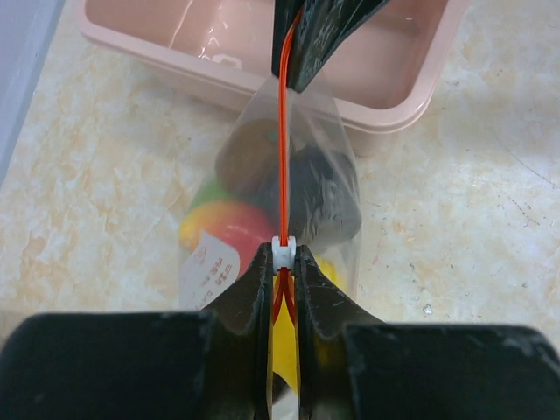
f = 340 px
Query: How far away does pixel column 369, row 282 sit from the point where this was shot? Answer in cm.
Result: 34.0
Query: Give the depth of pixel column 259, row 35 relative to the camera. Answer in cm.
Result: 40.5
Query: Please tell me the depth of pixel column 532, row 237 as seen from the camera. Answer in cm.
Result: 31.9
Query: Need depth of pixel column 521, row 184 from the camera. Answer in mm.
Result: 328
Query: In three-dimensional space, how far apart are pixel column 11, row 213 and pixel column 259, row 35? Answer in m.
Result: 0.383
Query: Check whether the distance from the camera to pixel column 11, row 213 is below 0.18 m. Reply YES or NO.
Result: NO.
